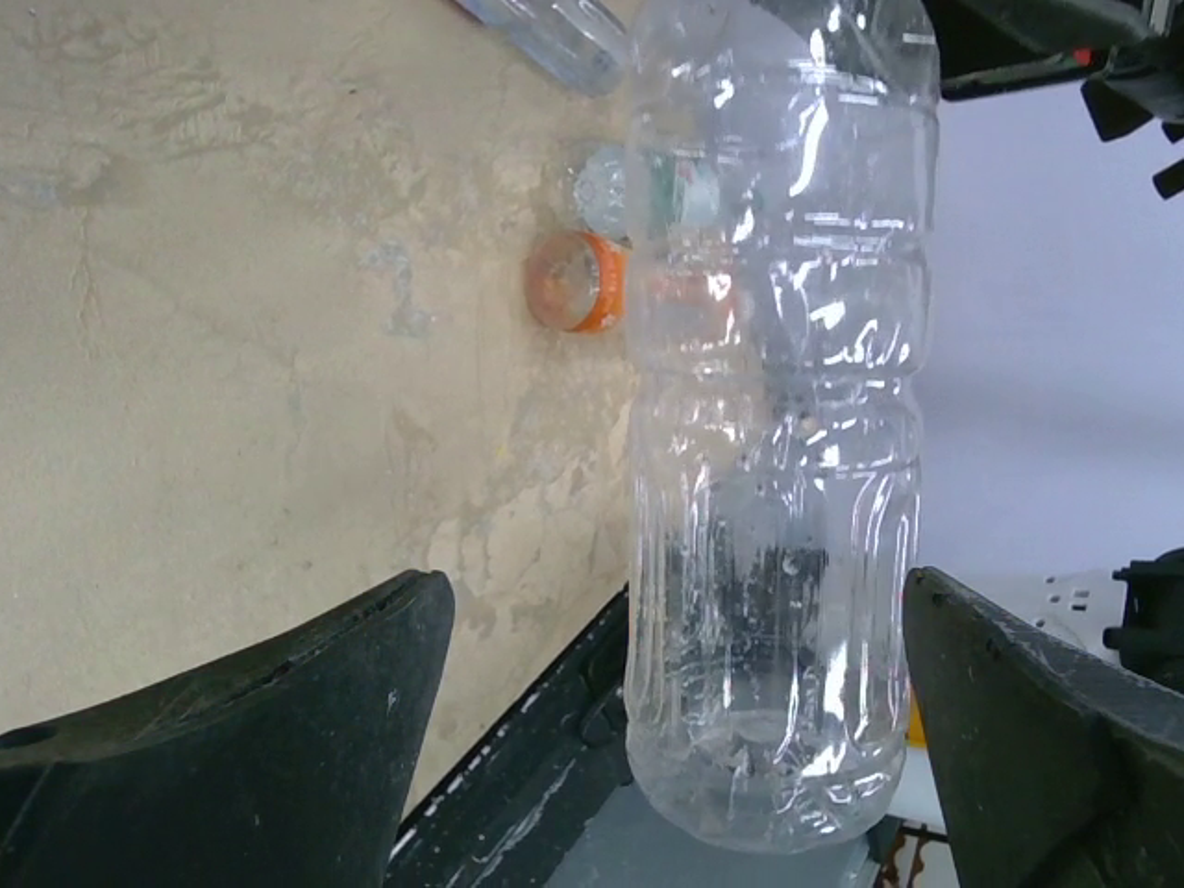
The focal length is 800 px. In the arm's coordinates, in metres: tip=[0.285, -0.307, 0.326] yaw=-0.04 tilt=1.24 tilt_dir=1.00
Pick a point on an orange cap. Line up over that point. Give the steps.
Orange cap: at (570, 282)
Going straight down, the gripper lands at: (58, 557)
Error right in the picture ≈ 0.238 m
Error up in the picture ≈ 0.174 m
Picture right, in the arm's axes = (cos(yaw), sin(yaw)) = (cos(-0.04), sin(-0.04)) = (0.999, -0.040)
Picture up, in the arm's axes = (-sin(yaw), cos(yaw)) = (0.040, 0.999)
Move = error right · picture right + error up · picture up = 0.238 · (0.999, -0.040) + 0.174 · (0.040, 0.999) = (0.245, 0.164) m
New position = tip + move = (0.285, -0.307) + (0.245, 0.164) = (0.530, -0.143) m
Distance to move = √(0.245² + 0.164²) = 0.295 m
Lined up already (within 0.02 m)? 0.295 ≥ 0.02, so no
